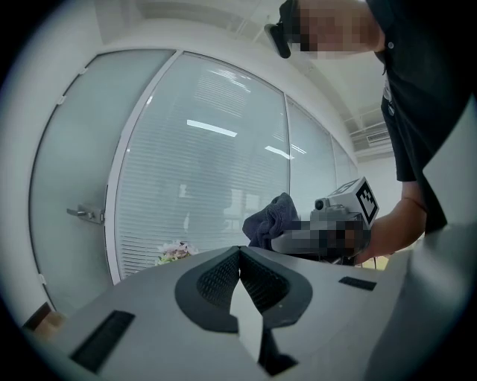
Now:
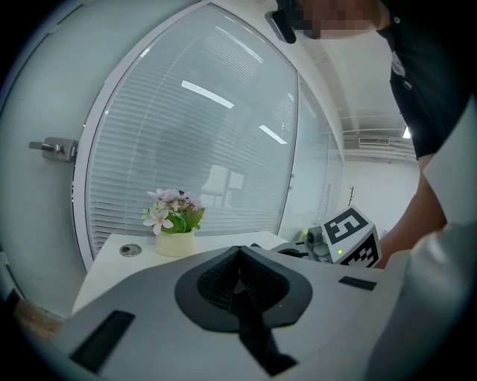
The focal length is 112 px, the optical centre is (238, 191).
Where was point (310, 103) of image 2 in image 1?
[304, 121]
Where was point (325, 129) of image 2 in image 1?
[326, 140]
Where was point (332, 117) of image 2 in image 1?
[332, 124]
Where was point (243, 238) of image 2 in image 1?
hidden
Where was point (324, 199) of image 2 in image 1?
hidden
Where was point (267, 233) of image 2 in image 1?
hidden
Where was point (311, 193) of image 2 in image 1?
hidden
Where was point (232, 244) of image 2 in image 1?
hidden
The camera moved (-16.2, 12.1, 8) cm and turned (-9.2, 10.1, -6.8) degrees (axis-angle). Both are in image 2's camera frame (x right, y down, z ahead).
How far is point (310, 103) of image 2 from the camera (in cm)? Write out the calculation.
In image 1: (304, 121)
Lens distortion: too large to triangulate
Depth by eye ≈ 96.1 cm
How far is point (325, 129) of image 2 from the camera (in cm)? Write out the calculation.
In image 1: (326, 140)
Lens distortion: too large to triangulate
Depth by eye ≈ 127.7 cm
